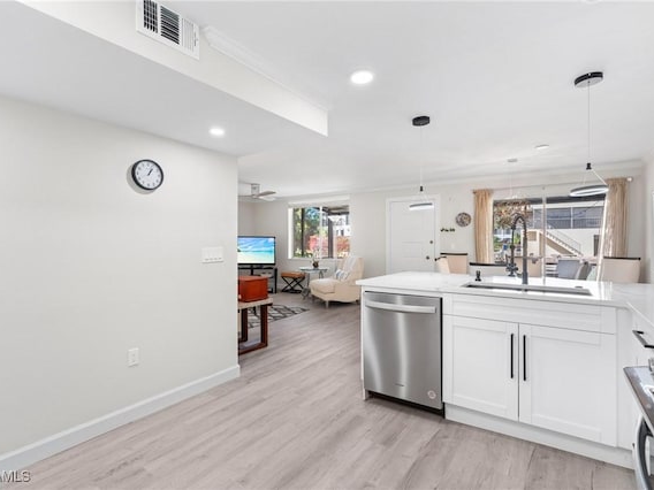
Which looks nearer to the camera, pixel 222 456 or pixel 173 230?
pixel 222 456

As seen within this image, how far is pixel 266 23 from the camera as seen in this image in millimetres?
1673

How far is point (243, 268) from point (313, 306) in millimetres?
2811

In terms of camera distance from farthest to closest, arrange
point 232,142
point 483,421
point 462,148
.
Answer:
point 462,148 > point 232,142 > point 483,421

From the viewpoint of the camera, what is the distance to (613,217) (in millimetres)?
5008

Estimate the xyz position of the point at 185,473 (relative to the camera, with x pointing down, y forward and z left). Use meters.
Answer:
(1.25, 1.83, 0.77)

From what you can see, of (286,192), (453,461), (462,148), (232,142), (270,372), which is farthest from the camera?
(286,192)

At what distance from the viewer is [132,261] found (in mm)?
2422

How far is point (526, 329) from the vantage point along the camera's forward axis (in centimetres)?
213

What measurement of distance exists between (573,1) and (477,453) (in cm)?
240

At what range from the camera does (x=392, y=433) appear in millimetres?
2260

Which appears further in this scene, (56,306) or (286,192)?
(286,192)

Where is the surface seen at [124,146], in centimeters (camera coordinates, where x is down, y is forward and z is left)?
(-70, 237, 144)

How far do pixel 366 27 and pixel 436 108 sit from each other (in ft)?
4.32

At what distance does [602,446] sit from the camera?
6.46 feet

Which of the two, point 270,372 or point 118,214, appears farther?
point 270,372

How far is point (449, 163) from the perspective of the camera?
4952 mm

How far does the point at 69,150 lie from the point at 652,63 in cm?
367

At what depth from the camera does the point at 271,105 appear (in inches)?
86.2

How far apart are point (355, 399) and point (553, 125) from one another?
3.13m

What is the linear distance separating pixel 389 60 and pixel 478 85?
2.57 ft

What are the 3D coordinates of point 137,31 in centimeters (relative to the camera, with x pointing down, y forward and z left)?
(-95, 148, 84)

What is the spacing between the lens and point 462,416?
2.38 meters
